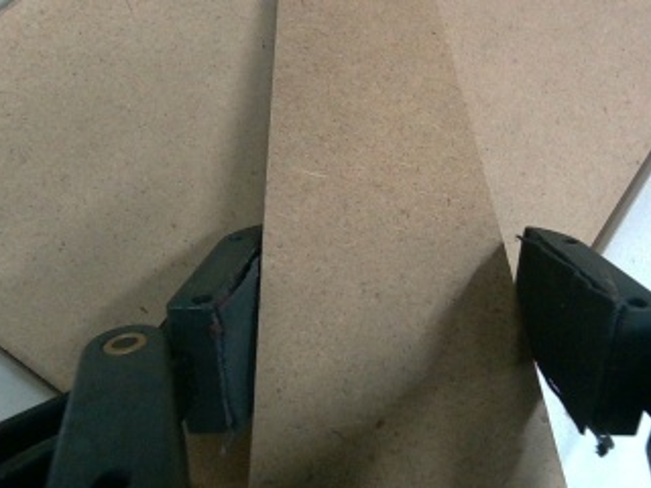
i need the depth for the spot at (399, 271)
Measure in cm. About 8.2 cm from the camera.
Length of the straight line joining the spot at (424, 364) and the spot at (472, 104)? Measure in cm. That's roughly 8.2 cm.
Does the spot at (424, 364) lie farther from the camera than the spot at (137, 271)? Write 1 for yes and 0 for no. 0
